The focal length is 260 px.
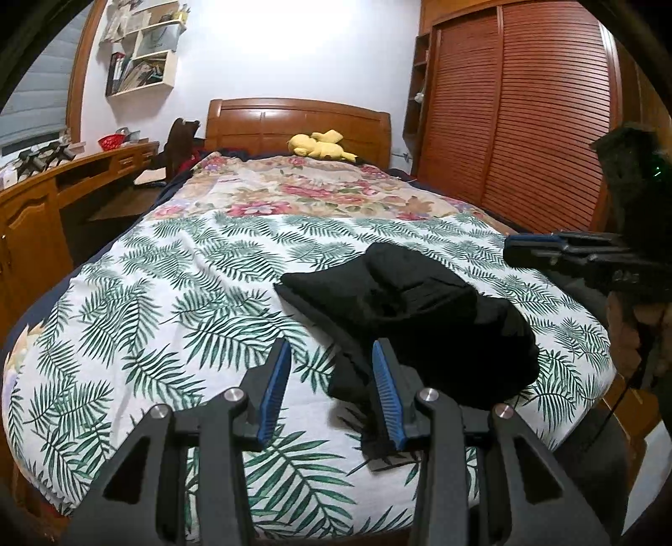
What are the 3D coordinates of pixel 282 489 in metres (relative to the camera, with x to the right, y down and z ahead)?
(-0.040, 0.163, 0.147)

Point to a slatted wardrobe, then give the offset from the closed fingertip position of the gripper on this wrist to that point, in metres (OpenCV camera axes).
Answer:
(524, 117), offset (0.909, -0.805, 0.655)

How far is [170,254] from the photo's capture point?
0.474m

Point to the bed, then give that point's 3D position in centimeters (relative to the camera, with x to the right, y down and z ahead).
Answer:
(176, 294), at (-24.0, 2.2, 34.2)

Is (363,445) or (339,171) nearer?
(363,445)

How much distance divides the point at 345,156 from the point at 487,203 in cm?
103.9

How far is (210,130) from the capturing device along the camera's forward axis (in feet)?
5.027

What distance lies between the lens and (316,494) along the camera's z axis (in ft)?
0.489

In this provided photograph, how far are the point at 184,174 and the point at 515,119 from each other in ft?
5.647

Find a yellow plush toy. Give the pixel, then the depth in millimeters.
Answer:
(318,145), 1660 millimeters

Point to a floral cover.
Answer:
(303, 189)

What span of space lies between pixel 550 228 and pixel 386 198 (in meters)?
0.761

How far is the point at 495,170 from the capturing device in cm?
105.6

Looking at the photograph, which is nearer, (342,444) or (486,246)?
(342,444)

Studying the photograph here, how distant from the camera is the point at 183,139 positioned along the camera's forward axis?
3.559ft

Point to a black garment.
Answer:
[424, 318]

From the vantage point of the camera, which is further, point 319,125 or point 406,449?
point 319,125

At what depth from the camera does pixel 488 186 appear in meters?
1.125

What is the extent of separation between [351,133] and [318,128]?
0.888 feet

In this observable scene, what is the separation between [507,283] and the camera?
53.5 centimetres

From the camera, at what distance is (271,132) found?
165.9cm

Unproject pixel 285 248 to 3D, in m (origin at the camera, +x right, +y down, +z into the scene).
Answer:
(-0.106, -0.067, 0.555)
